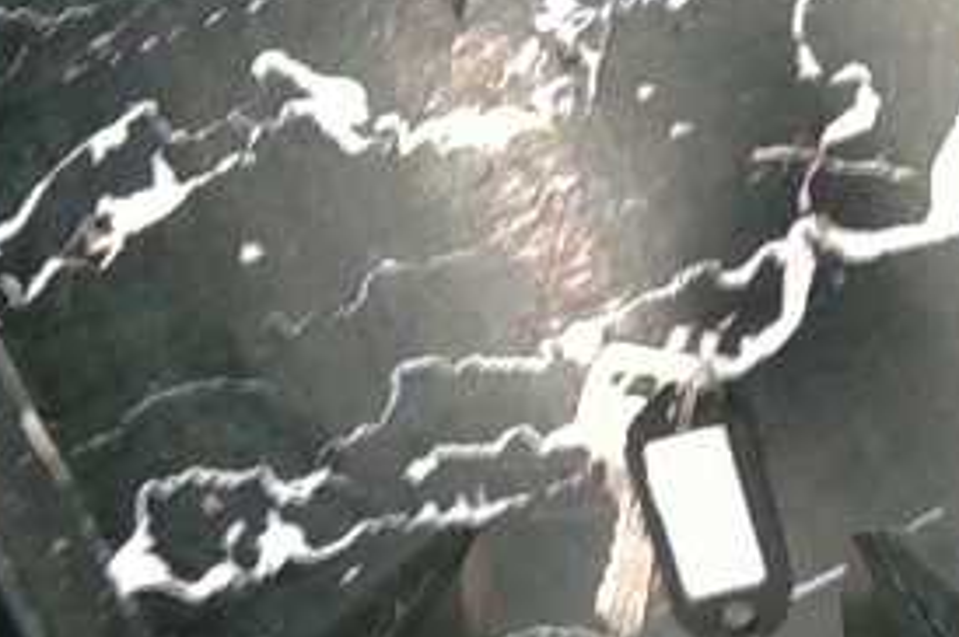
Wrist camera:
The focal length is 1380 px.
How wide is the white label at (694, 481), so I know how far to open the claw? 1.5 cm.
What's the distance from my viewpoint to the white label at (694, 481)? 23.6 cm.
